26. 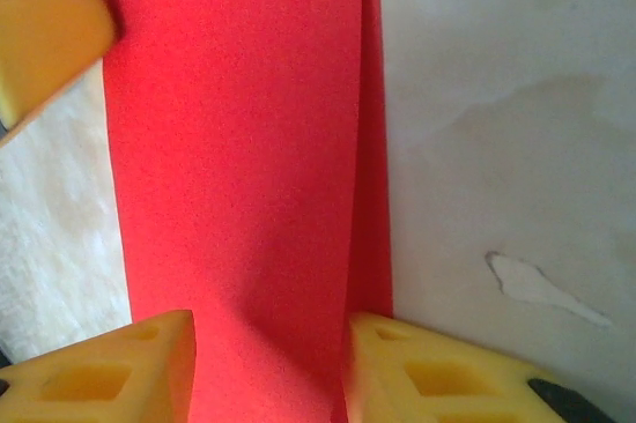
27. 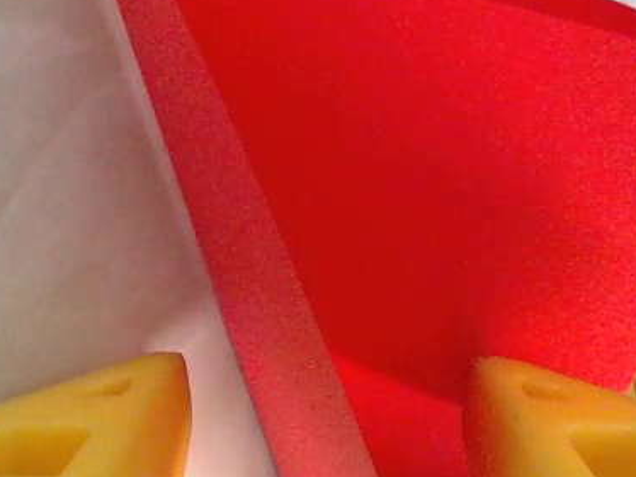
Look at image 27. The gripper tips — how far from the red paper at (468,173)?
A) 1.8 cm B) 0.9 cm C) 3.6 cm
C
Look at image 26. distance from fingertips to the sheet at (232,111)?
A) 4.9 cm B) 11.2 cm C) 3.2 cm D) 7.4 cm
A
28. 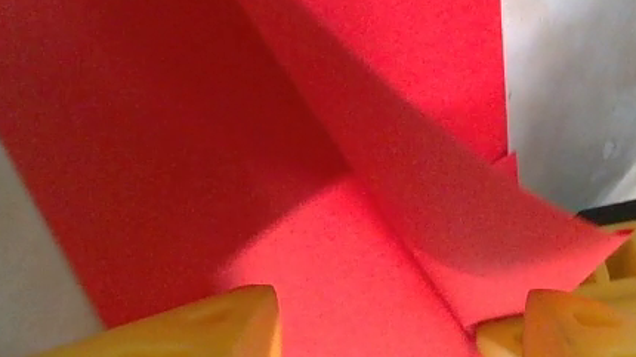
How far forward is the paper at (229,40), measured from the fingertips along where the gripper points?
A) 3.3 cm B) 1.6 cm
B
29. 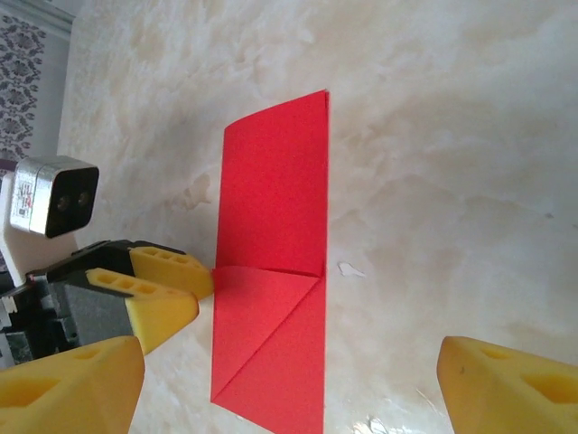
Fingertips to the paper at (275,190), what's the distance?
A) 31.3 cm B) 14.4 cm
B
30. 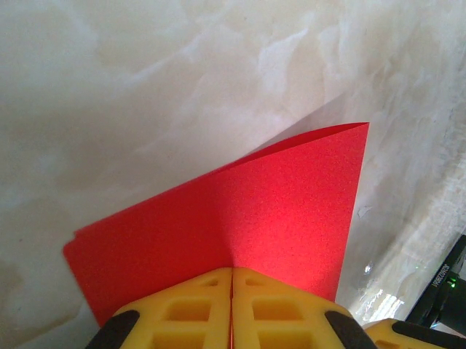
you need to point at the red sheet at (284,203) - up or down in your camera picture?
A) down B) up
B
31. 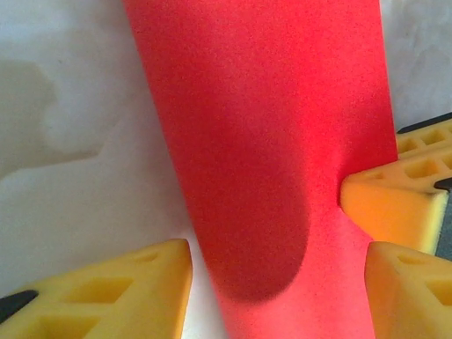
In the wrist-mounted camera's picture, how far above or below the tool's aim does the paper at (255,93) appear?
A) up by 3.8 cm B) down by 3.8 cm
A
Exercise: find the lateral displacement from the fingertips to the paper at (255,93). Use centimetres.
left by 0.7 cm
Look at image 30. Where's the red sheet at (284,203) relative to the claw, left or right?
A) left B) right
B
